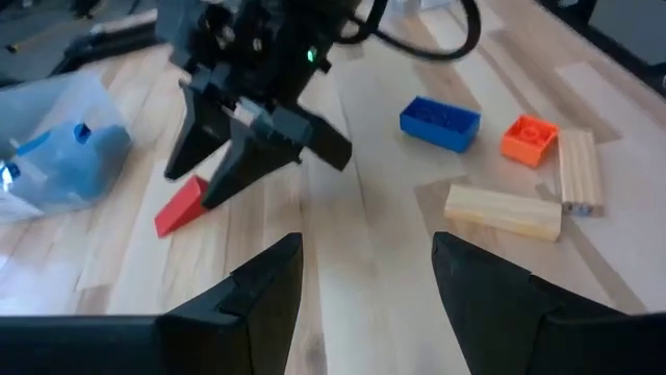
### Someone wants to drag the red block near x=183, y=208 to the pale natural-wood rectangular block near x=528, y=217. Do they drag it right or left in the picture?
Right

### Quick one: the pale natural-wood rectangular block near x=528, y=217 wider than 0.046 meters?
No

